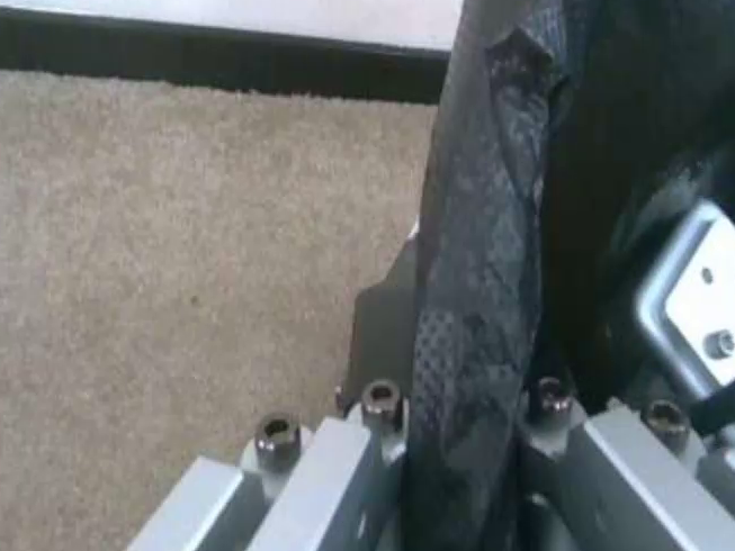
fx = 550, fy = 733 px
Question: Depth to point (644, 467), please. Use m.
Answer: approx. 0.078 m

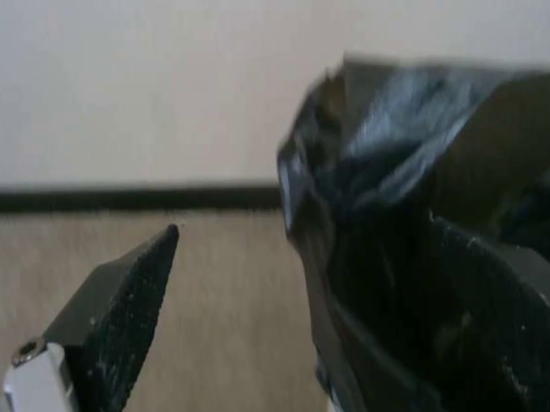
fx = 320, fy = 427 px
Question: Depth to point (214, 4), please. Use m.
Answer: approx. 0.456 m

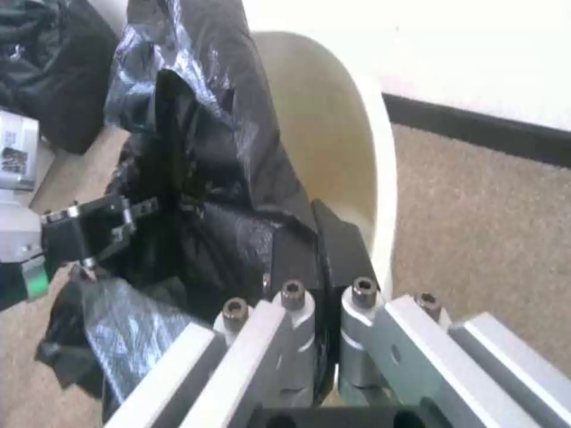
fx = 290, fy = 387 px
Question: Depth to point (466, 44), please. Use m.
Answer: approx. 0.446 m

